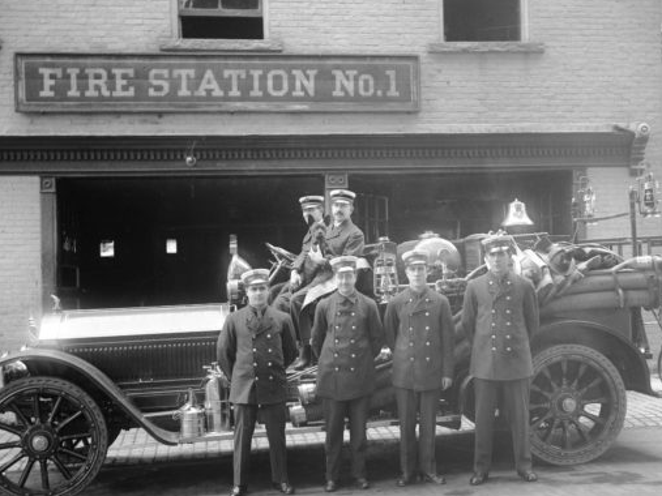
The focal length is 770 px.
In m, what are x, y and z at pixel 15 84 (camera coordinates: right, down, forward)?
(-3.81, -1.98, 9.46)

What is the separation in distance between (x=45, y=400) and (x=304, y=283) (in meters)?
2.24

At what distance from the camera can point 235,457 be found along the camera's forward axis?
5691mm

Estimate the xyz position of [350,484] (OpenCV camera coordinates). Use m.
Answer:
(0.15, 1.82, 5.89)

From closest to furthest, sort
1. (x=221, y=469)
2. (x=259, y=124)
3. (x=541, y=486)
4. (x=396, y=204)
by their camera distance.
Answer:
1. (x=541, y=486)
2. (x=221, y=469)
3. (x=259, y=124)
4. (x=396, y=204)

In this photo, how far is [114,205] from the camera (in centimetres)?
1214

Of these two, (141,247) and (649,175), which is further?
(141,247)

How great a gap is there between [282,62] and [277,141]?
105 cm

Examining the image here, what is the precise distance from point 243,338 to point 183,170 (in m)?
4.41

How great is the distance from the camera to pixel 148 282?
45.4ft

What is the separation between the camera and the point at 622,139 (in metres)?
10.3

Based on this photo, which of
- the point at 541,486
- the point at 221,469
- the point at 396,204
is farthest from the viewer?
the point at 396,204

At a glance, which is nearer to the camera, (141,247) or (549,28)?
(549,28)

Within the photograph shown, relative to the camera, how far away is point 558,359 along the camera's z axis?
6.09 m

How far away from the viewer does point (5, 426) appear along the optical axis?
219 inches

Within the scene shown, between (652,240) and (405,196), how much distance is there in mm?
5559

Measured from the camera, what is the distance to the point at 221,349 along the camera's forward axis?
577 cm

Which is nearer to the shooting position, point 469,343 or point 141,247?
point 469,343

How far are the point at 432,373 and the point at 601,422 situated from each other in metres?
1.50

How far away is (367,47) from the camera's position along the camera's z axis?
10052 millimetres

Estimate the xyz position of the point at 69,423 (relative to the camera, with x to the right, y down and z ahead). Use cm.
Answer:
(-193, 130, 572)

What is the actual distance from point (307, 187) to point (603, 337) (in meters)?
5.80

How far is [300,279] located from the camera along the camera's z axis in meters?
6.55
